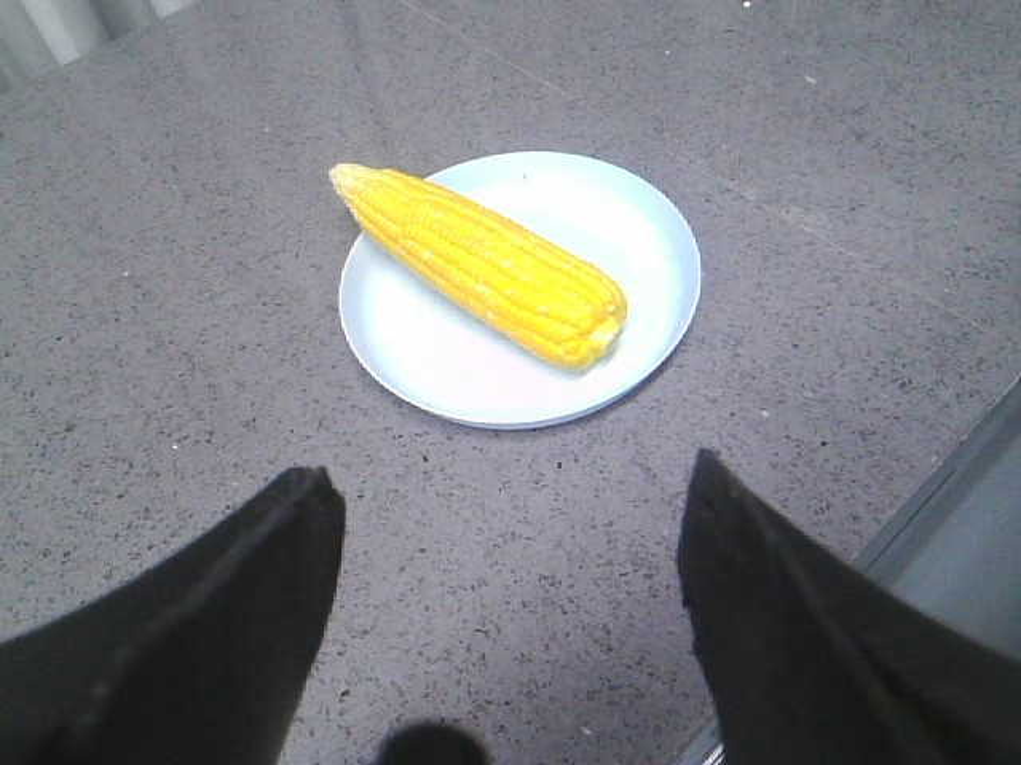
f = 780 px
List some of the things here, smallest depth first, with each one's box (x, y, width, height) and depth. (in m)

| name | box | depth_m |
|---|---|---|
| yellow corn cob | [329, 164, 298, 204] | 0.353 |
| white plate | [338, 151, 362, 278] | 0.391 |

